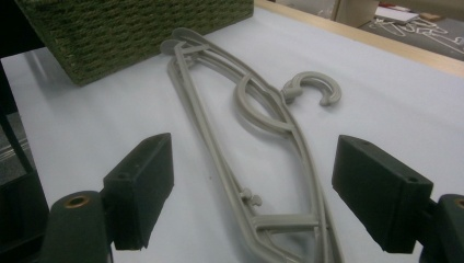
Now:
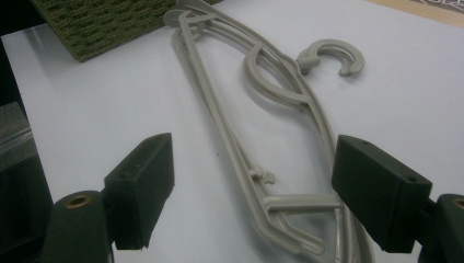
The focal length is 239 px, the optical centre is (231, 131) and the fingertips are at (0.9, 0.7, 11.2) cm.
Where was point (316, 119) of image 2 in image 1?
[298, 145]
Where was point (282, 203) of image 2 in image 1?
[269, 222]
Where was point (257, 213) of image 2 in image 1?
[247, 231]
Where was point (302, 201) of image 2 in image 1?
[286, 220]
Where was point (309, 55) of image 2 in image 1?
[292, 86]
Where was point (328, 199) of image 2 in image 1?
[309, 219]
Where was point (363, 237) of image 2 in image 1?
[338, 252]
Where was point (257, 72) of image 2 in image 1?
[246, 101]
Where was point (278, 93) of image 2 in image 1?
[265, 121]
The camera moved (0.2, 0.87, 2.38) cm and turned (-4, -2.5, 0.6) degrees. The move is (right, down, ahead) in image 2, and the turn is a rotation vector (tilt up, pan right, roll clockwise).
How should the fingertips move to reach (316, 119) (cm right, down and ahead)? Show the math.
Match in image 1: (298, 145)
Lens distortion: small
Without the rotation = (298, 145) rotated by (4, 2.5, -0.6) degrees = (309, 128)
Parallax in y = 128 - 119 = 9 px, too small to triangulate
Estimated depth: about 22.3 cm
Right of the camera = (x - centre x) * depth / focal length = (316 - 231) * 22.3 / 239 = 7.9 cm
Down from the camera = (y - centre y) * depth / focal length = (119 - 131) * 22.3 / 239 = -1.1 cm
Offset = (right, down, depth) - fingertips = (7.9, -1.1, 22.3) - (0.9, 0.7, 11.2) = (7.0, -1.8, 11.1) cm
Between the fingers? no
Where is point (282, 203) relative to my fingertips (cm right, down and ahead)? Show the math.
Match in image 1: (269, 222)
Lens distortion: small
Without the rotation = (269, 222) rotated by (4, 2.5, -0.6) degrees = (280, 204)
Parallax in x = 280 - 282 = -2 px, too small to triangulate
Estimated depth: about 17.2 cm
Right of the camera = (x - centre x) * depth / focal length = (282 - 231) * 17.2 / 239 = 3.7 cm
Down from the camera = (y - centre y) * depth / focal length = (203 - 131) * 17.2 / 239 = 5.2 cm
Offset = (right, down, depth) - fingertips = (3.7, 5.2, 17.2) - (0.9, 0.7, 11.2) = (2.8, 4.5, 6.0) cm
Between the fingers? no
